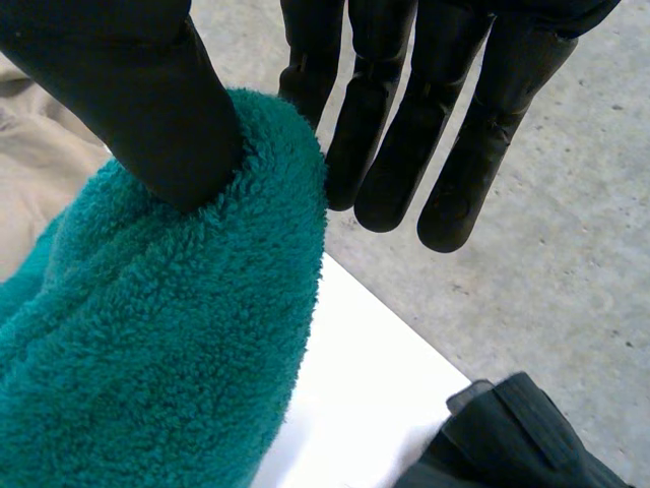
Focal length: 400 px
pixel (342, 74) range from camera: 672 millimeters.
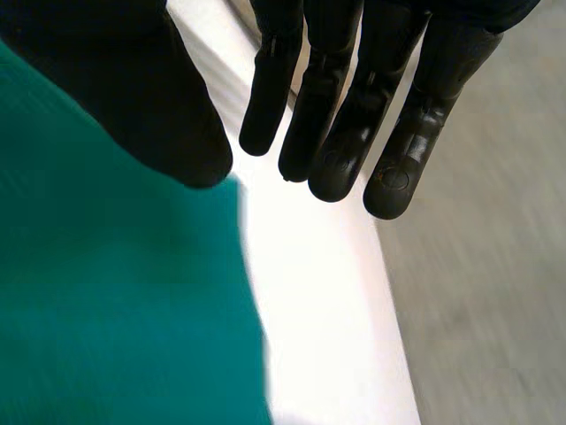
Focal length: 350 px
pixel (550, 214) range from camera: 586 millimeters.
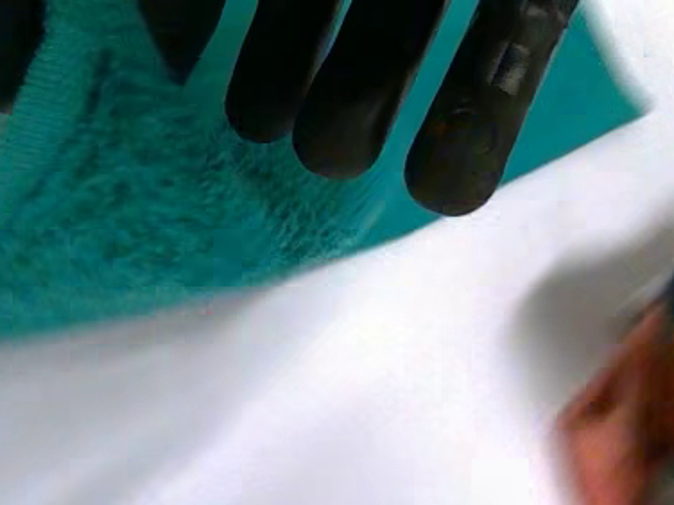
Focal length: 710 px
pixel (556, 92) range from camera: 367 millimeters.
